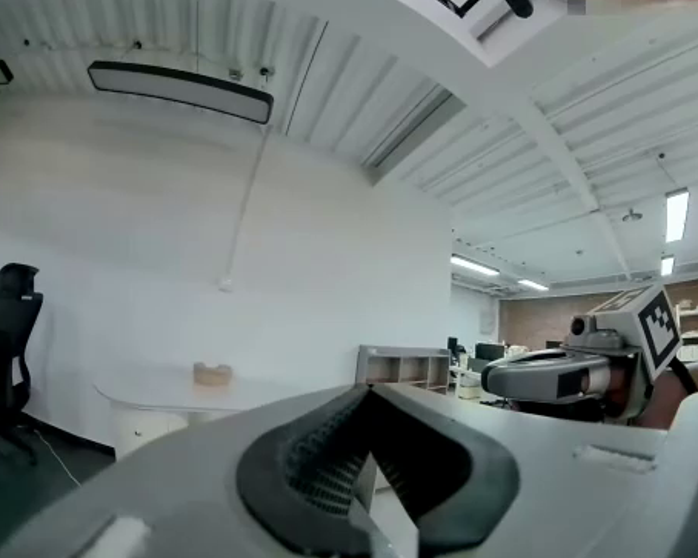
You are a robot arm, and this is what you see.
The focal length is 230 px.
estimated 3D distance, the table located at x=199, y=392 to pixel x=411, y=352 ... 1593 millimetres.
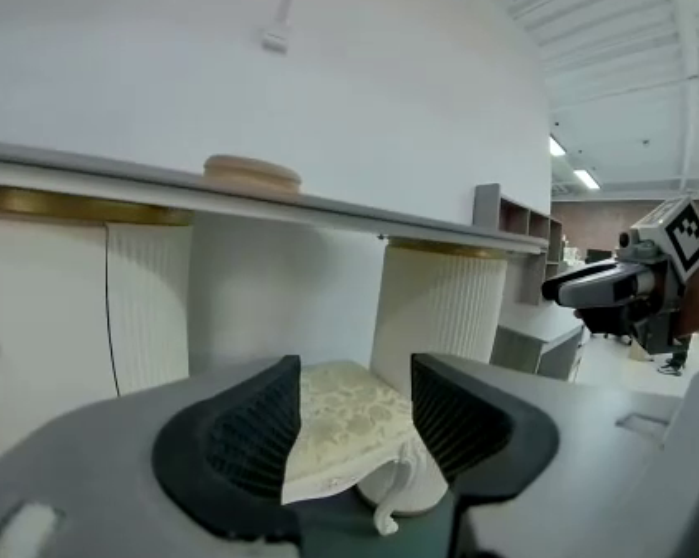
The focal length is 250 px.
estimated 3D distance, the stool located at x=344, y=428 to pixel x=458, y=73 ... 1488 millimetres.
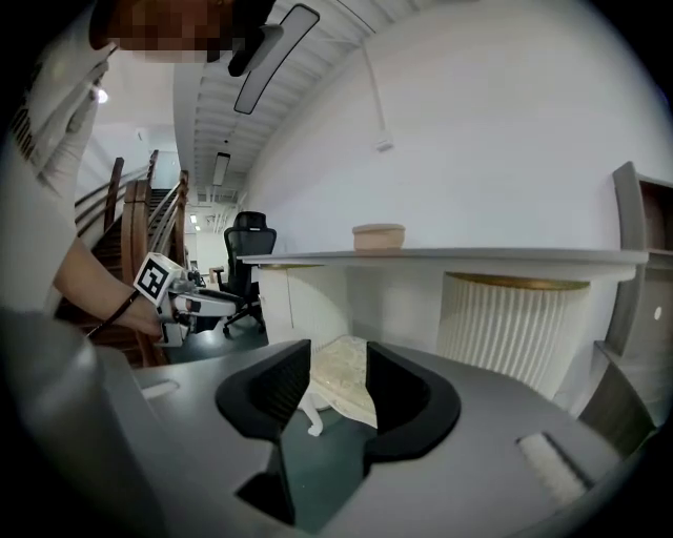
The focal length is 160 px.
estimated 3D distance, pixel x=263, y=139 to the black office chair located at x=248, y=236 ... 1908 millimetres.
